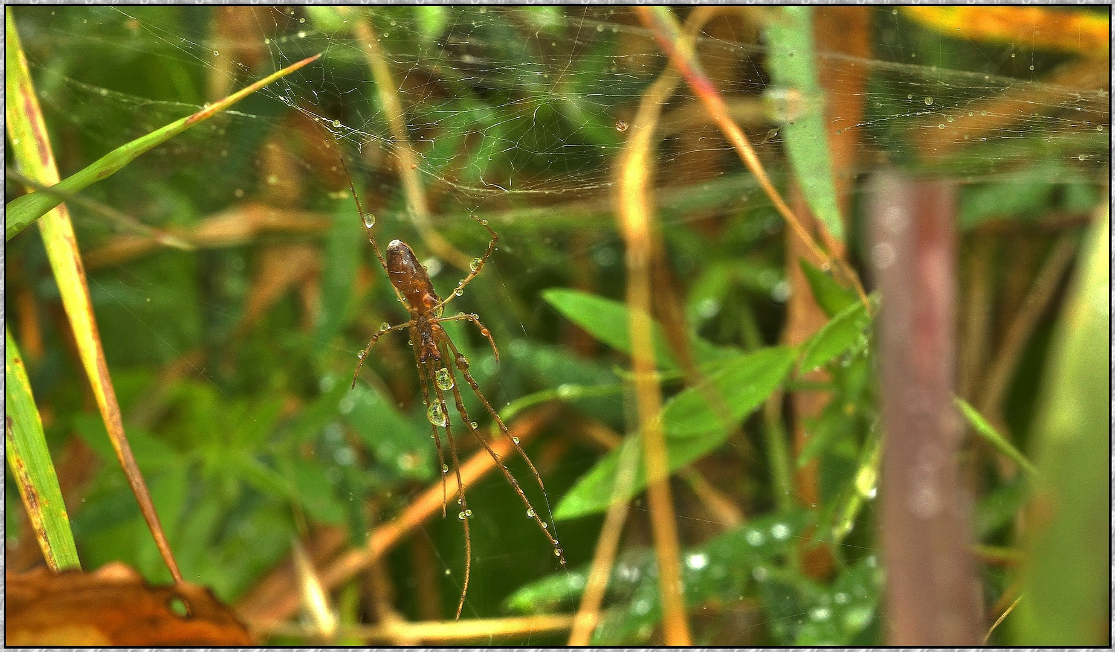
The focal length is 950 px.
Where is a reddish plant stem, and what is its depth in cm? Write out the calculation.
Pixel: (921, 419)
Edges: (904, 178), (935, 643)
Size in the image = √((935 − 904)² + (643 − 178)²) = 466 px
Real size ≈ 3.4 cm
Depth = focal length × real size ÷ size in the image = 950 × 3.4 ÷ 466 = 6.9 cm
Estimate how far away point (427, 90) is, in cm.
10.7
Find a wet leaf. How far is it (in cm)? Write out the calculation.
Pixel: (118, 155)
Edges: (6, 209), (319, 55)
Size in the image = √((319 − 6)² + (209 − 55)²) = 349 px
Real size ≈ 3.0 cm
Depth = focal length × real size ÷ size in the image = 950 × 3.0 ÷ 349 = 8.2 cm
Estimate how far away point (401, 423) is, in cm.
11.6
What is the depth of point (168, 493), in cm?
11.6
